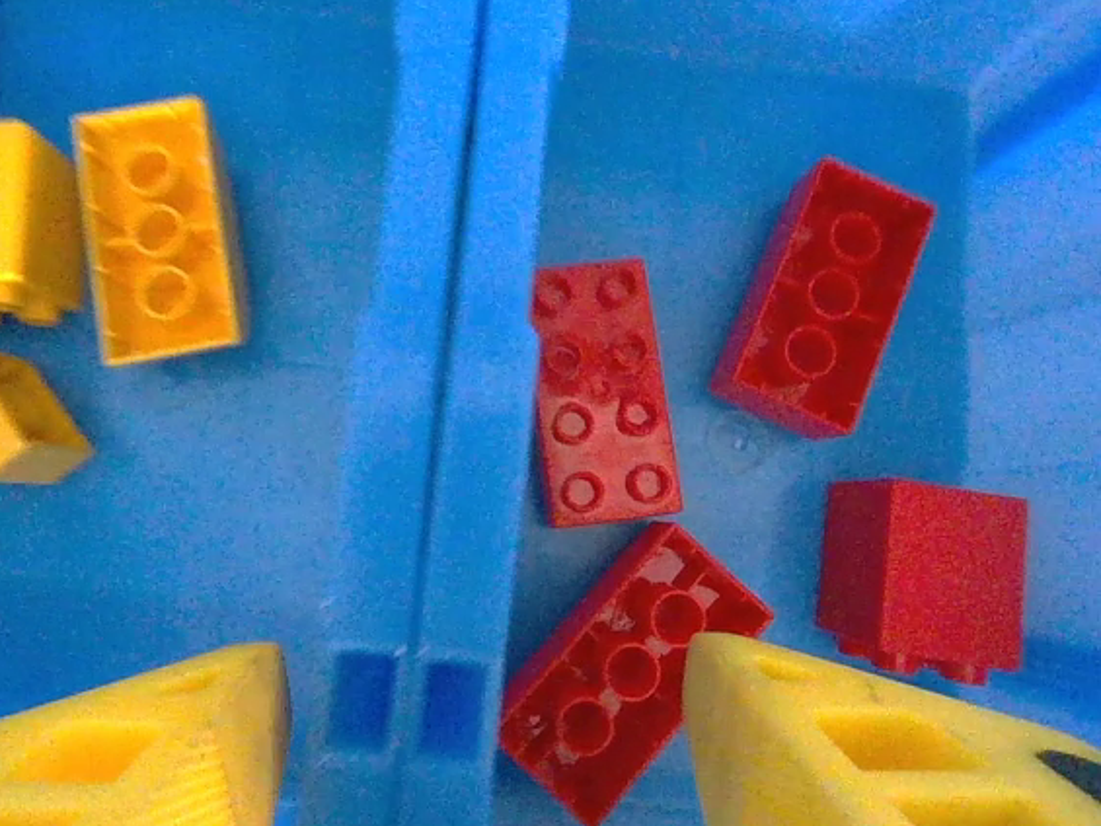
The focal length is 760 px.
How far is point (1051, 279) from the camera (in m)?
0.179
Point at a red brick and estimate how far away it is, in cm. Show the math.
Location: (624, 671)
Edge pixels: (534, 776), (720, 566)
Size in pixels = √((720 − 534)² + (776 − 566)²) = 281 px
Actual size ≈ 6.4 cm
Distance from the camera = focal length × actual size / size in pixels = 760 × 6.4 / 281 = 17.3 cm
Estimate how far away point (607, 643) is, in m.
0.174
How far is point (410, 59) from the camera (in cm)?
9.9
